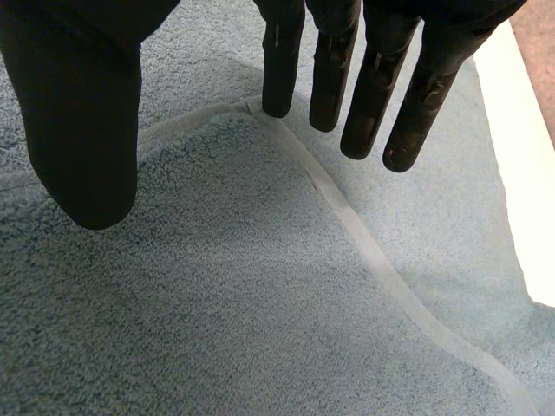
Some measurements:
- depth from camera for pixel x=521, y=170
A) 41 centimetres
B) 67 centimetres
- A)
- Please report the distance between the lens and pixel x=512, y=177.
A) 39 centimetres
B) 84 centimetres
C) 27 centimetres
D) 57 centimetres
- A)
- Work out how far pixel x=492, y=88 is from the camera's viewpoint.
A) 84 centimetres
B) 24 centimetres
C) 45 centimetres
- C)
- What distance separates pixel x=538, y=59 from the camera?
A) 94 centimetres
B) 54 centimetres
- B)
